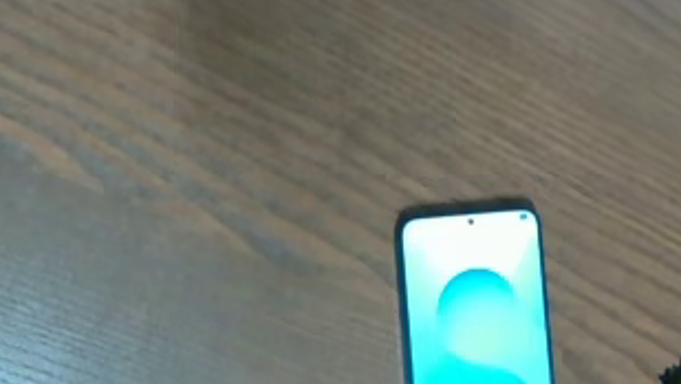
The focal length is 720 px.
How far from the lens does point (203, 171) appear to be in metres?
0.329

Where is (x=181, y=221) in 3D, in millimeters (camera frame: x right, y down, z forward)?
(-72, 13, 325)

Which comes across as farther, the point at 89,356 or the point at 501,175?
the point at 501,175

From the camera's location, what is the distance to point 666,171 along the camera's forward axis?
39.8 centimetres

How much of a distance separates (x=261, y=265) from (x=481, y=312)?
110 millimetres

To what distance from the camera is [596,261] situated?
0.383 m

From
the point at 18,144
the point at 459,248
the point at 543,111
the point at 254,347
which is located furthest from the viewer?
the point at 543,111

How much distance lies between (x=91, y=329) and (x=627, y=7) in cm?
32.4

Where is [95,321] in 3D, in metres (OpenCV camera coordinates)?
(-0.107, 0.056, 0.314)

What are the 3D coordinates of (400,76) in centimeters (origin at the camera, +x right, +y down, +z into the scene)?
(3.0, -5.8, 35.7)

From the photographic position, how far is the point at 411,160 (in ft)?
1.171

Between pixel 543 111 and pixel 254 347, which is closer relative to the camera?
pixel 254 347

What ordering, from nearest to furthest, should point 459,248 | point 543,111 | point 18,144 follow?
point 18,144 < point 459,248 < point 543,111

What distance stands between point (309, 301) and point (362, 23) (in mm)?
138

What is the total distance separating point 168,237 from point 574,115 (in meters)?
0.219

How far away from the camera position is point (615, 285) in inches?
15.19

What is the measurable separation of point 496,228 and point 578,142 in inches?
2.74

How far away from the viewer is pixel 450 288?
1.157ft

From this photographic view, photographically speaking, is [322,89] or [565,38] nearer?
[322,89]

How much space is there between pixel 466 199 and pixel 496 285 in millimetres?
45

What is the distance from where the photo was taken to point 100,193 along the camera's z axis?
1.037ft

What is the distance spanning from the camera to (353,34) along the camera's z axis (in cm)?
35.1

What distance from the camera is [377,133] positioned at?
0.353 meters
